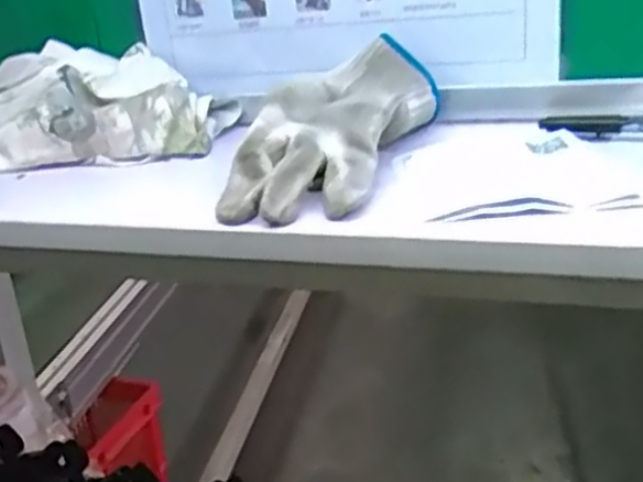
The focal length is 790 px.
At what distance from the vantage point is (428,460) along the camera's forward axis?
228.3 cm

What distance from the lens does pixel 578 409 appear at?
224.2cm

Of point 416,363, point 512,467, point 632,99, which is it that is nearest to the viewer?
point 632,99

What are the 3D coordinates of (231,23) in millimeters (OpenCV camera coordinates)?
(-65, -159, 574)

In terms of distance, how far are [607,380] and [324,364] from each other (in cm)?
82.6

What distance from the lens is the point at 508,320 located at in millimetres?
2376

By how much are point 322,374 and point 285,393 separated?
0.132m

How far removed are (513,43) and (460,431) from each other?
1.925 meters

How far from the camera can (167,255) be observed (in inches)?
16.82

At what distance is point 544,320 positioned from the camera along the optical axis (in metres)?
2.348

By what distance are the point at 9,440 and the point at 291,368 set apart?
6.202ft

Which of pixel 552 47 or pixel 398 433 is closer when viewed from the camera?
pixel 552 47

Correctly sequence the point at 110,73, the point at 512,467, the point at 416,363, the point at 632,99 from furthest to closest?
1. the point at 416,363
2. the point at 512,467
3. the point at 110,73
4. the point at 632,99

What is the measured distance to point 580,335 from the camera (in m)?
2.300

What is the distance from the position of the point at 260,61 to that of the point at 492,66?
0.168m

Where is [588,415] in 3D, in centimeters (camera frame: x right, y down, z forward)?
(73.6, 48.2, 222.6)

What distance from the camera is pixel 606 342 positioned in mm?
2261

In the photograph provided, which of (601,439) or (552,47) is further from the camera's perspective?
(601,439)

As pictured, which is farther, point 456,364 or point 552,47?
point 456,364

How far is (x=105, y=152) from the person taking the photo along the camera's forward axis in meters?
0.524

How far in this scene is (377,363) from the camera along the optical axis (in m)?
2.456

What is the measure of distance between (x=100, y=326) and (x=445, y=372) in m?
1.412

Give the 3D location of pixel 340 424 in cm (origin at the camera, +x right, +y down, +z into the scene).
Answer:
(5.8, 55.6, 240.2)
